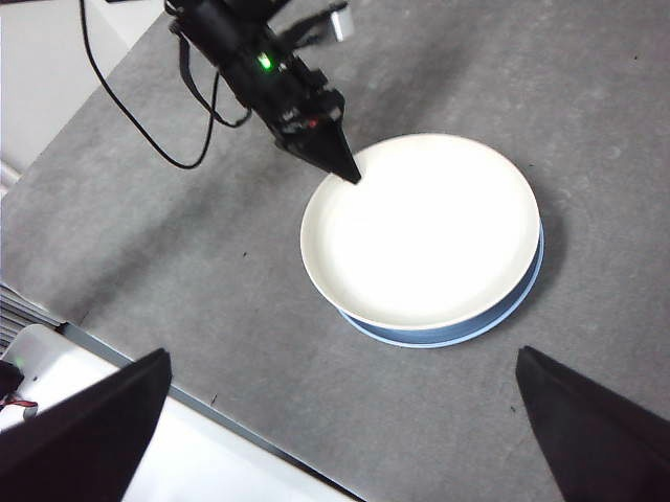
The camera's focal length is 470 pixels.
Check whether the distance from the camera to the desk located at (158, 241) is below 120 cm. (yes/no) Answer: Yes
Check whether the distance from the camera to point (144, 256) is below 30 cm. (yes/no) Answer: No
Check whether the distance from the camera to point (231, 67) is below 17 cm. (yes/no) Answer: No
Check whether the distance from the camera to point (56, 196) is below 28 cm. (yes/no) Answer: No
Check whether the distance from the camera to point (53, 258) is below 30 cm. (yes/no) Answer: No
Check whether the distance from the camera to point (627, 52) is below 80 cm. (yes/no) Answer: Yes
